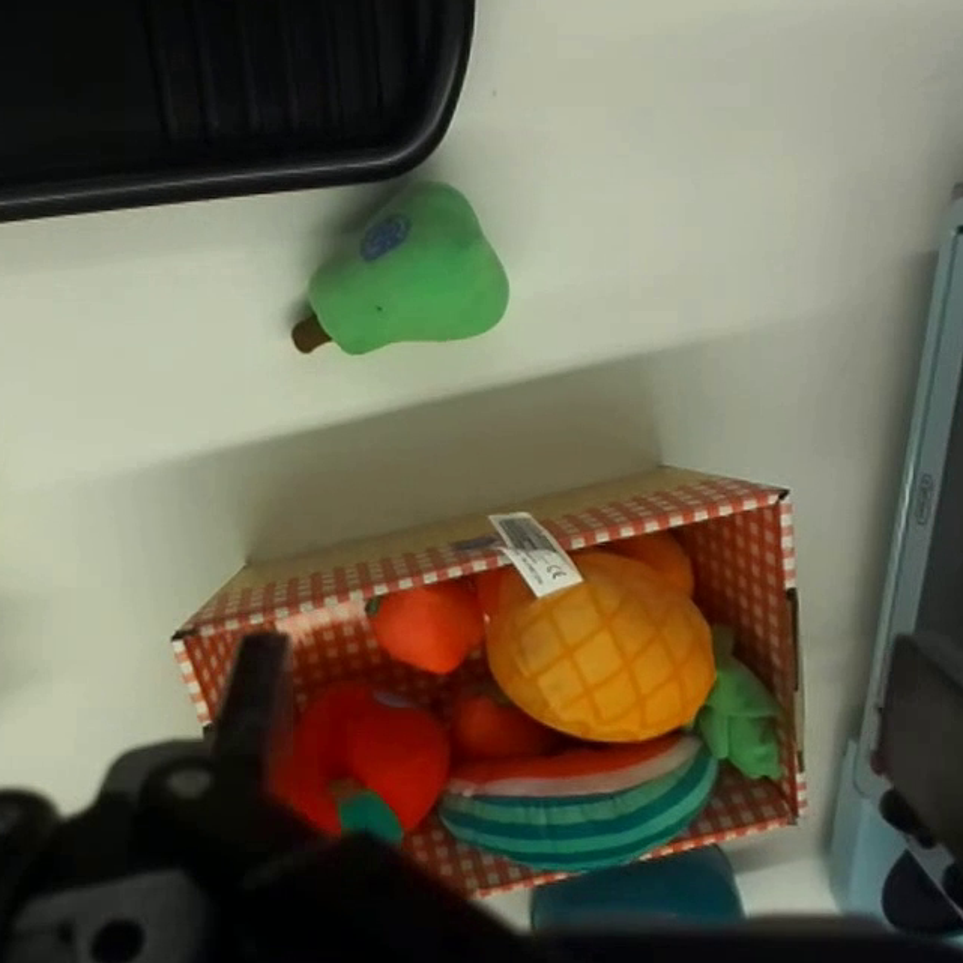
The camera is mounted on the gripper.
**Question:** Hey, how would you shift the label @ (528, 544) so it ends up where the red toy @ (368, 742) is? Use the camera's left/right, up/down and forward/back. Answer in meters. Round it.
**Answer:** Left: 0.06 meters / down: 0.10 meters / forward: 0.08 meters.

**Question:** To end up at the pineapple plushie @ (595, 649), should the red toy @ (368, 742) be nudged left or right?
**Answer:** Right.

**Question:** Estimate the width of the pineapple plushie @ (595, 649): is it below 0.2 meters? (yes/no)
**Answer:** Yes.

